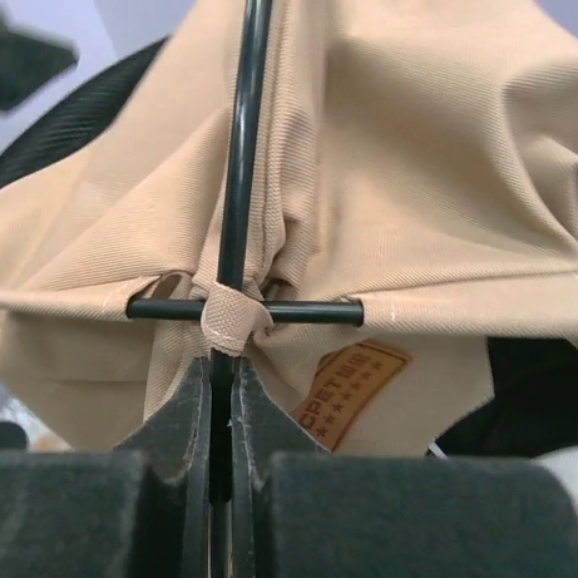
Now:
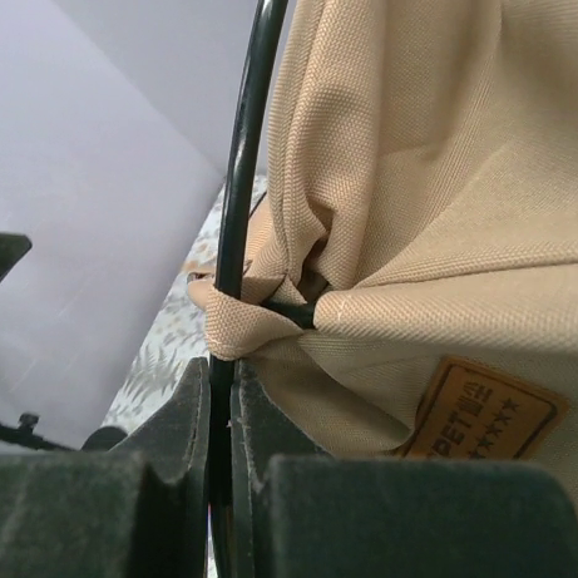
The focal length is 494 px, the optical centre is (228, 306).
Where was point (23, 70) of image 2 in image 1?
hidden
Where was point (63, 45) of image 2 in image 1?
[84, 38]
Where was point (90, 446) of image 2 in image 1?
out of view
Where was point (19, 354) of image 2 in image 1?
out of view
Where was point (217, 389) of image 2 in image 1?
on the gripper
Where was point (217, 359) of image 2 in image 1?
on the gripper
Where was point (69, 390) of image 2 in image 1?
out of view
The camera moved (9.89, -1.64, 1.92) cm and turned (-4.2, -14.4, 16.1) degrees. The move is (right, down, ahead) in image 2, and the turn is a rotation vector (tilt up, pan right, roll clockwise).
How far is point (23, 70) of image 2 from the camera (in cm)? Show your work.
Match in image 1: hidden, so can't triangulate
Estimated depth ≈ 66.5 cm
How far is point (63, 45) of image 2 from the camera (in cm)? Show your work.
Match in image 1: (84, 38)
Lens distortion: small
With the camera's turn undone = (84, 38) rotated by (4.2, 14.4, -16.1) degrees = (136, 40)
Shift in x = 136 − 63 = 73 px
Pixels from centre = 136 − 228 = -92 px
Depth = (focal length × move right − pixels from centre × move ahead) ÷ shift = (494 × 9.89 − (-92) × 1.92) ÷ 73 = (4885.66 − (-176.64)) ÷ 73 = 5062.3 ÷ 73 = 69.3 cm
